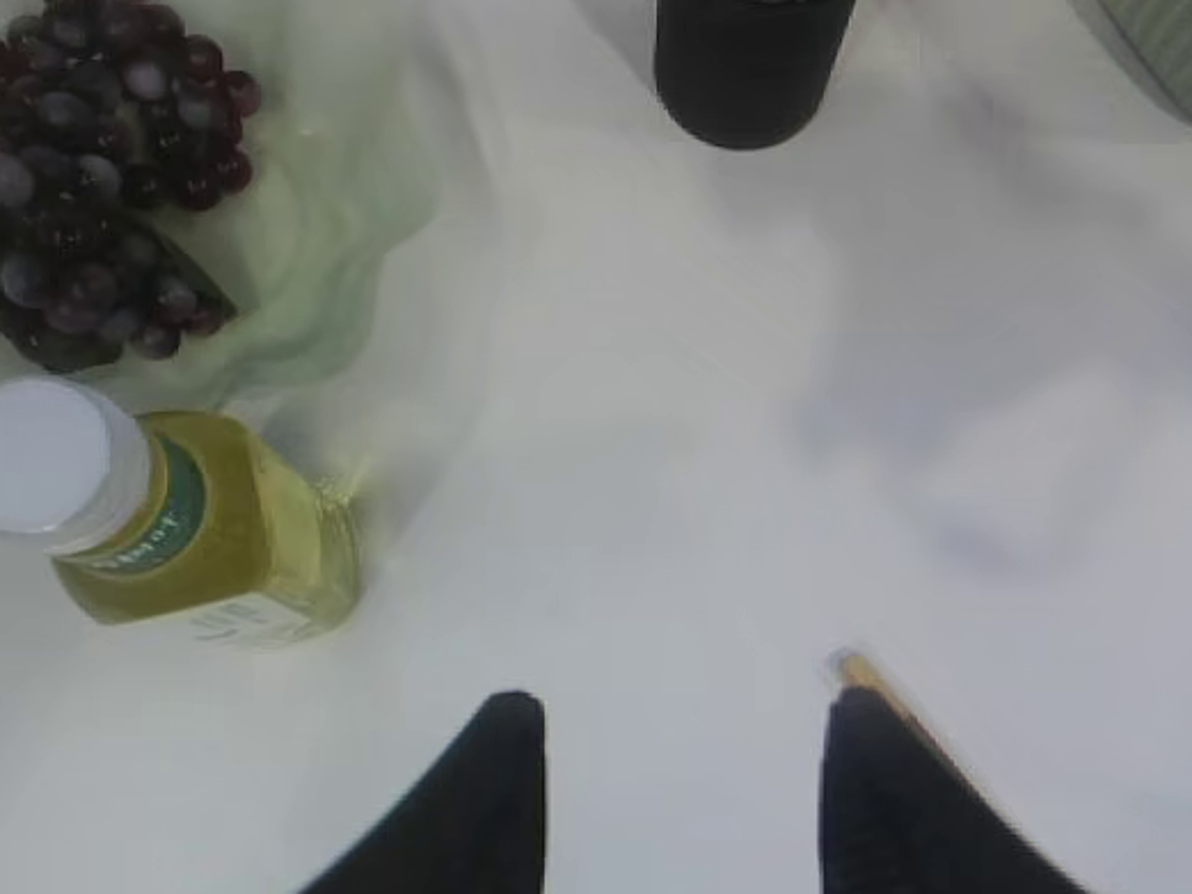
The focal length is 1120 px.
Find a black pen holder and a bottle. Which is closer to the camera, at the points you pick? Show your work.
Black pen holder: at (742, 65), depth ≈ 44.1 cm
Bottle: at (168, 511), depth ≈ 29.5 cm
Comparison: 29.5 < 44.1
Closer to the camera: bottle
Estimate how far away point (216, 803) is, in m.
0.439
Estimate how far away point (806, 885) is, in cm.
44.1
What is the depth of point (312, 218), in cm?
48.9
